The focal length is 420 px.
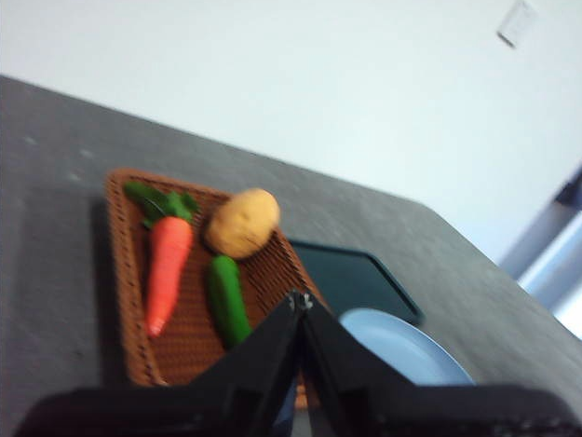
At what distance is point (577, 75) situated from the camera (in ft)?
3.829

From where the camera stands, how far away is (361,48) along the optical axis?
870mm

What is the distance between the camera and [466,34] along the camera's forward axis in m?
0.951

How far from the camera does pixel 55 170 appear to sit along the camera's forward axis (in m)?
0.499

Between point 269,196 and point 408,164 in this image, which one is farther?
point 408,164

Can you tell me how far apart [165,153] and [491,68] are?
824 mm

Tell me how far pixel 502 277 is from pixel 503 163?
0.424 metres

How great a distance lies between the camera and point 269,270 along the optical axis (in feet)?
1.540

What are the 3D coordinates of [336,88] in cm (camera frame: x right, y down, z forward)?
(9.8, -27.7, 90.5)

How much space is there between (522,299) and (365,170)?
0.473 m

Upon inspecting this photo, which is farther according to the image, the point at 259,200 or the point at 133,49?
the point at 133,49

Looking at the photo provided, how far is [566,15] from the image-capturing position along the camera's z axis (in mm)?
1025

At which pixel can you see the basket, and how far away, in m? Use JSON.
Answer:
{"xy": [121, 276], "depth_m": 0.318}

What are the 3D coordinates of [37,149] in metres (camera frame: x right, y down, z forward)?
(-0.305, -0.083, 0.520)

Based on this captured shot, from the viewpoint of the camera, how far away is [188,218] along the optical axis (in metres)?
0.473

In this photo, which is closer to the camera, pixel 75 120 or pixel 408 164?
pixel 75 120

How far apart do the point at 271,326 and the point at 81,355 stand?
0.275m

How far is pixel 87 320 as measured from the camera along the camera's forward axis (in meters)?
0.348
